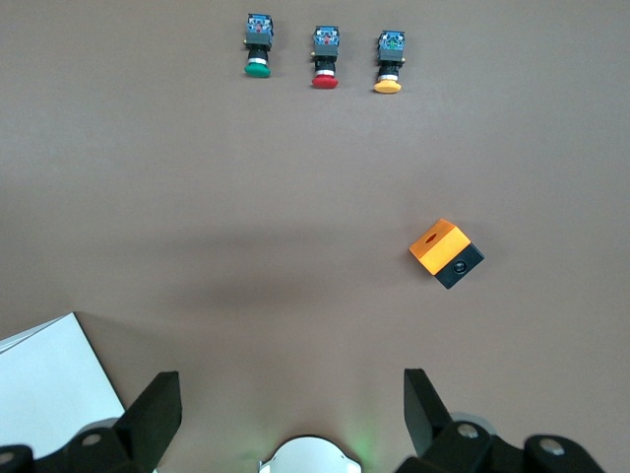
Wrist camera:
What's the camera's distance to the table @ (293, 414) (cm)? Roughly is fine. 70 cm.
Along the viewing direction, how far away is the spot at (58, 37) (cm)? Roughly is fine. 58 cm.
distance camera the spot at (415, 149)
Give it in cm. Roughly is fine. 59 cm.
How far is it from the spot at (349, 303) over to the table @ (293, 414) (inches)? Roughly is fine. 9 in.
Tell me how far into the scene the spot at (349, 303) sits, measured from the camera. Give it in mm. 649 mm.
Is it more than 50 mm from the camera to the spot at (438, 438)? Yes.
